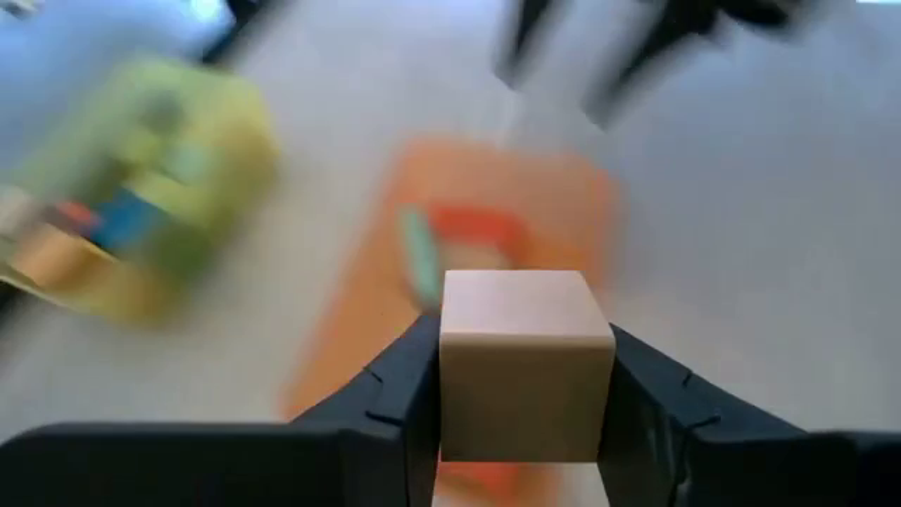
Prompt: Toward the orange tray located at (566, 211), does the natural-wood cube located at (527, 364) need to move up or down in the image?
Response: up

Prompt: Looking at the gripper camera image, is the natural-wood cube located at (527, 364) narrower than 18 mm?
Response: no

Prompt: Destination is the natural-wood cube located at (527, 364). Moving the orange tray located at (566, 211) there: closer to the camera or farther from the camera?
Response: closer

